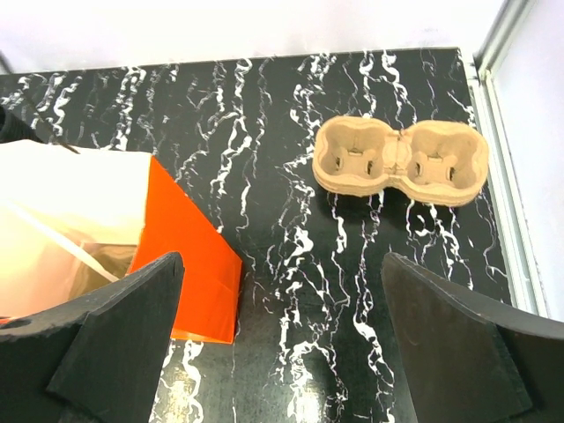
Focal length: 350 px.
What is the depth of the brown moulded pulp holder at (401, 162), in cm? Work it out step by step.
Actual size ≈ 21.3 cm
Edges: (314, 149), (487, 168)
Size in pixels = sqrt((487 - 314)^2 + (168 - 149)^2) = 174 px
Distance = focal length * actual size / size in pixels = 350 * 21.3 / 174 = 42.8 cm
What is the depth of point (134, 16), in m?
0.57
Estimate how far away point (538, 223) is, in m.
0.48
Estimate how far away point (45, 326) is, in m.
0.07
